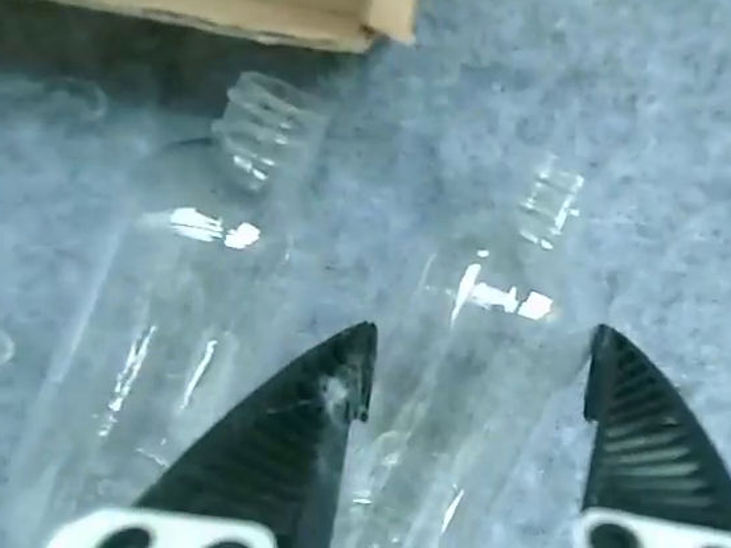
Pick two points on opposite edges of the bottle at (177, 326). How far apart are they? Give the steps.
Real size ≈ 4.3 cm
Endpoints: (90, 290), (257, 360)
Apparent size = √((257 - 90)² + (360 - 290)²) = 181 px
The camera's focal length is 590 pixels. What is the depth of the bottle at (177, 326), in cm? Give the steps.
Distance from the camera = focal length · real size / apparent size = 590 · 4.3 / 181 = 14.0 cm
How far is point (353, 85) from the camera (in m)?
0.126
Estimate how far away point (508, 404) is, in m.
0.152
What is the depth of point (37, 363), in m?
0.151
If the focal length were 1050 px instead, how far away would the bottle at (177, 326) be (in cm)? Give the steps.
Distance from the camera = focal length · real size / apparent size = 1050 · 4.3 / 181 = 24.9 cm
